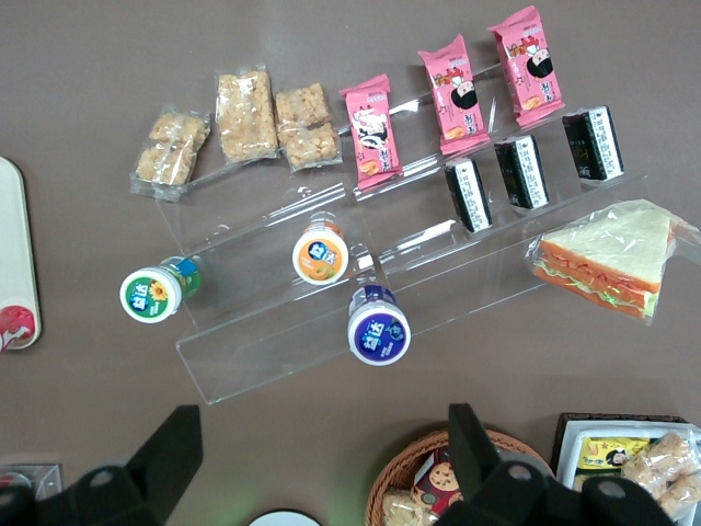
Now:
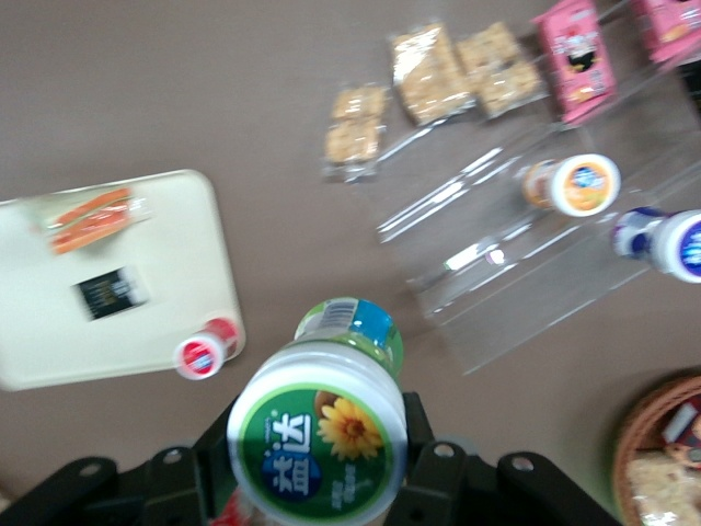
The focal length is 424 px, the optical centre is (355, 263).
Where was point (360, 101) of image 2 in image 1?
[178, 128]
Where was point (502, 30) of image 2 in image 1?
[318, 91]
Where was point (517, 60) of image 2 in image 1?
[325, 123]
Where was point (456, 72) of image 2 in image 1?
[266, 122]
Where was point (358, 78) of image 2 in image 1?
[185, 104]
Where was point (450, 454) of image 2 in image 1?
on the gripper
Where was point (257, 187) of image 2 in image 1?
[72, 187]
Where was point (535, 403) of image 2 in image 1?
[315, 433]
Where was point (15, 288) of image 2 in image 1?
out of view
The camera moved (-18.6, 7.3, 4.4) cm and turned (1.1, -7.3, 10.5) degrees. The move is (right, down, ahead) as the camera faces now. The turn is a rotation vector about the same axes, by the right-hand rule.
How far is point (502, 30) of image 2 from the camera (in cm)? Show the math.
Same point in image 1: (318, 91)
Lens distortion: small
Without the rotation = (318, 91) rotated by (-1.1, 7.3, -10.5) degrees = (342, 106)
Disparity in x = 342 - 502 = -160 px
Pixels from centre = 342 - 355 = -13 px
Depth = (focal length * move right - pixels from centre * move ahead) / disparity = (424 * (-18.6) - (-13) * 4.4) / (-160) = (-7886.4 - (-57.2)) / (-160) = -7829.2 / (-160) = 48.9 cm
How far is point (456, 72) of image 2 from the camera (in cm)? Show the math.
Same point in image 1: (266, 122)
Lens distortion: small
Without the rotation = (266, 122) rotated by (-1.1, 7.3, -10.5) degrees = (299, 147)
Disparity in x = 299 - 456 = -157 px
Pixels from centre = 299 - 355 = -56 px
Depth = (focal length * move right - pixels from centre * move ahead) / disparity = (424 * (-18.6) - (-56) * 4.4) / (-157) = (-7886.4 - (-246.4)) / (-157) = -7640 / (-157) = 48.7 cm
